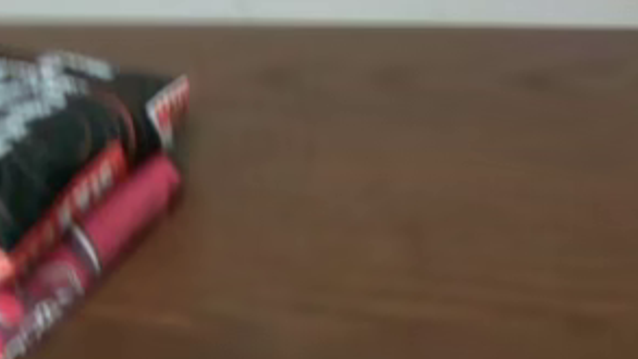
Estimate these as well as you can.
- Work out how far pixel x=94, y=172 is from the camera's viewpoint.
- About 317 millimetres.
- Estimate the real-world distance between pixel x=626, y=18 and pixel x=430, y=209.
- Roughly 334 millimetres in a straight line.
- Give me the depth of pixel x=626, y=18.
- The camera is 608 millimetres from pixel x=626, y=18.
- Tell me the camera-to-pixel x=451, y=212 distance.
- 397 millimetres, roughly.
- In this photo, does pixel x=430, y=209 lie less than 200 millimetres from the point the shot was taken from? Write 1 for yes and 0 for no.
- 0
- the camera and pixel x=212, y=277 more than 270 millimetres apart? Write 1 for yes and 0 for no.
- 1
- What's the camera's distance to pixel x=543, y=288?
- It's about 348 millimetres away.
